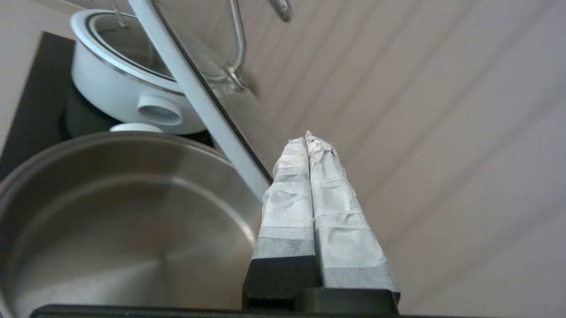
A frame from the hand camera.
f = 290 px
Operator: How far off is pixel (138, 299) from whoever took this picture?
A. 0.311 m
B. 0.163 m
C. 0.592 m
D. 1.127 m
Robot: A
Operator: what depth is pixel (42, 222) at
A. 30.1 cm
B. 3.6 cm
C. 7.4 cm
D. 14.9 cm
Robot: A
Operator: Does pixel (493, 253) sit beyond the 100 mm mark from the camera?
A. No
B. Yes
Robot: B
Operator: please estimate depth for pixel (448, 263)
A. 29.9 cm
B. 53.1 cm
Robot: A
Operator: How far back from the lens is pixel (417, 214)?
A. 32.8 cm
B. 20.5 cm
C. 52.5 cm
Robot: A
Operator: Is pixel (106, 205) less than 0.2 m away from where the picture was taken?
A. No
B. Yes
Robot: A
